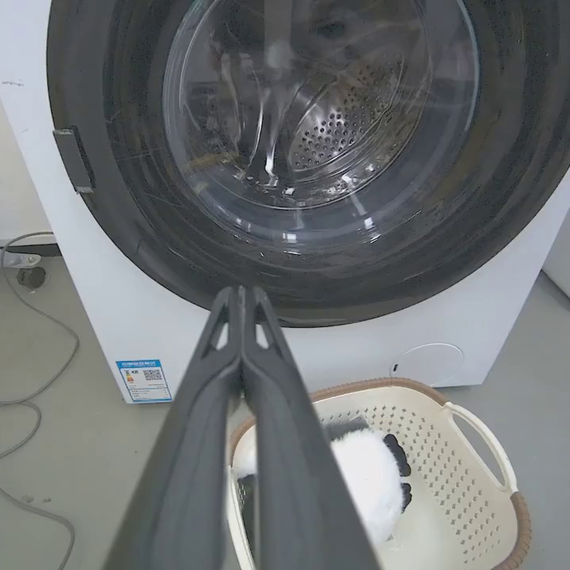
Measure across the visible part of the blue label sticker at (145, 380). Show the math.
Physical size ~ 6.8 cm
Endpoints: (124, 382), (165, 380)
Size in pixels = sqrt((165 - 124)**2 + (382 - 380)**2) = 41 px
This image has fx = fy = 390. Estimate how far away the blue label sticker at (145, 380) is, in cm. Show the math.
Depth = focal length * physical size / size in pixels = 390 * 6.8 / 41 = 64.7 cm
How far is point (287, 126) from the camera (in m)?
0.42
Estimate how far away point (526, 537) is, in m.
0.35
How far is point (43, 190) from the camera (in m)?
0.42
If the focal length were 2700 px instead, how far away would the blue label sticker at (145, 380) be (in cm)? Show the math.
Depth = focal length * physical size / size in pixels = 2700 * 6.8 / 41 = 447.8 cm
